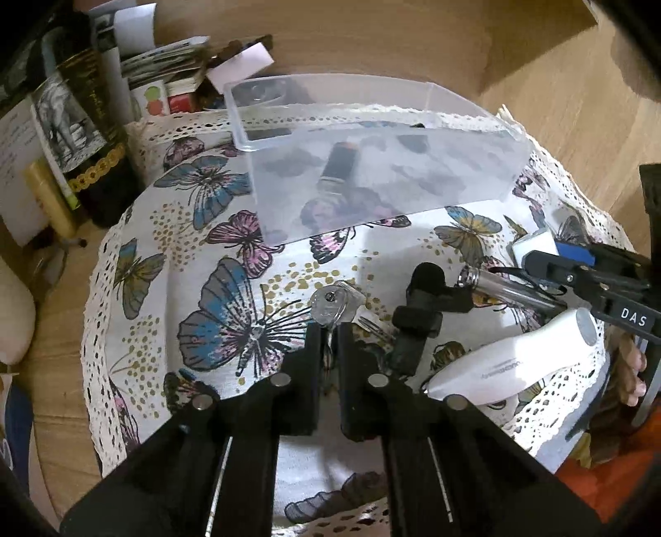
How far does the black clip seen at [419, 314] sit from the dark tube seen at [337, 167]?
3.3 inches
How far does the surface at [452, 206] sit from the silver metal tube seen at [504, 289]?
3.7 inches
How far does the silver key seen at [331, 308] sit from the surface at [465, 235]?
5.0 inches
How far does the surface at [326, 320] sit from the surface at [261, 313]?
1.4 inches
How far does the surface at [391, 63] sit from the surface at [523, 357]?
17.0 inches
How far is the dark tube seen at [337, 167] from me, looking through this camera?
4.9 inches
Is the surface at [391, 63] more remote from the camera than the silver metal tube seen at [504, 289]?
Yes
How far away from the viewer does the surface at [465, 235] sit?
7.1 inches
